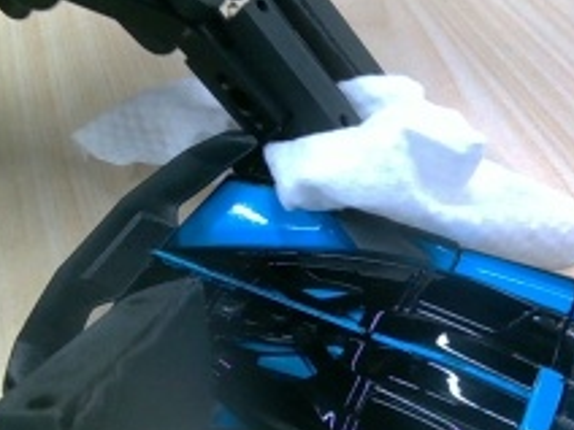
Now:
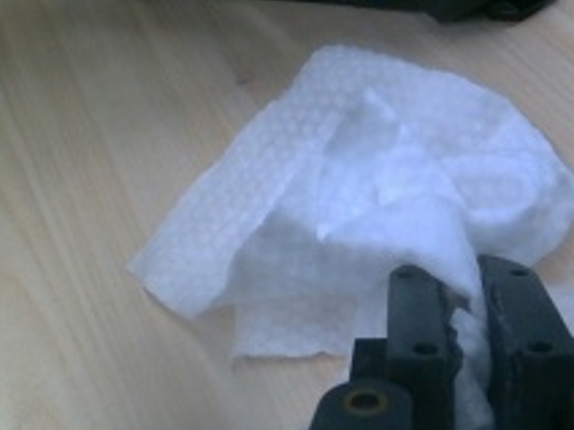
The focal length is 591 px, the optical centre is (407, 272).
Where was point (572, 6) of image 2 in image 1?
out of view
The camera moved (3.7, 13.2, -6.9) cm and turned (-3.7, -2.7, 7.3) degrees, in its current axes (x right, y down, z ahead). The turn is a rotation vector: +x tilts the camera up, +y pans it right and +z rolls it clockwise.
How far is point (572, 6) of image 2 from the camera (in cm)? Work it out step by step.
Same point in image 1: out of view, so can't triangulate
Depth by eye ~ 15.8 cm
